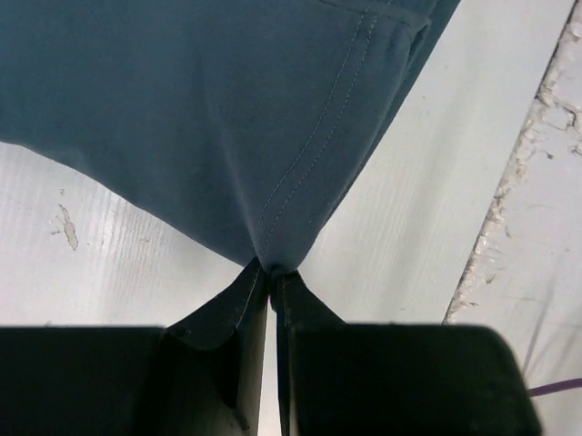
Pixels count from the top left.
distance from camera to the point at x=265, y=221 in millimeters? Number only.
150
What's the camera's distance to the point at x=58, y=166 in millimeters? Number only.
206
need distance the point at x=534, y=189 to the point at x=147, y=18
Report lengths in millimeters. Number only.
300
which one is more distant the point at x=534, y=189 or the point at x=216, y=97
point at x=534, y=189
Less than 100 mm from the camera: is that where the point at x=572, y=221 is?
no
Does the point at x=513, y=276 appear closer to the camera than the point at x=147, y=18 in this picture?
no
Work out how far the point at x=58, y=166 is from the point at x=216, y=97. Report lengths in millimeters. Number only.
109
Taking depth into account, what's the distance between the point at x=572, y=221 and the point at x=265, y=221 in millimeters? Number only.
298
